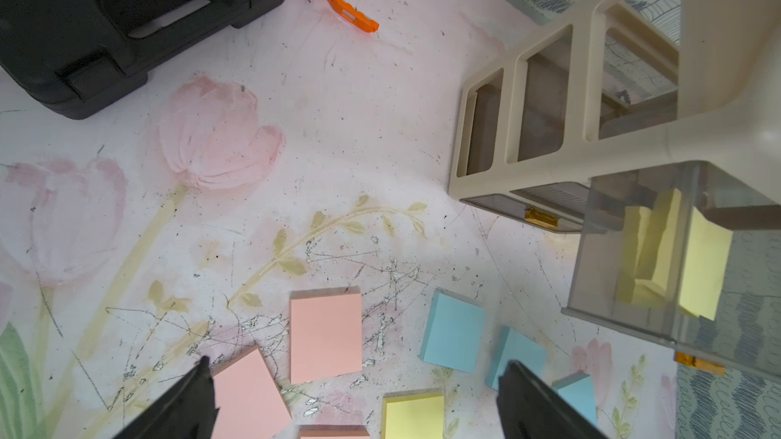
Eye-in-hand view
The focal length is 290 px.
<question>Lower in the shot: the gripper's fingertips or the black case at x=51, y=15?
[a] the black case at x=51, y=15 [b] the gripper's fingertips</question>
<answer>[b] the gripper's fingertips</answer>
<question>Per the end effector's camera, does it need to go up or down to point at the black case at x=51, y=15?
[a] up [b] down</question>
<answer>[a] up</answer>
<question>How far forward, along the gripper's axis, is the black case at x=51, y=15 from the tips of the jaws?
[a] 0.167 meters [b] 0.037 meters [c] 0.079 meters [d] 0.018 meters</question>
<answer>[a] 0.167 meters</answer>
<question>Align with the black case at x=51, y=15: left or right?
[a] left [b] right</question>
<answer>[a] left</answer>
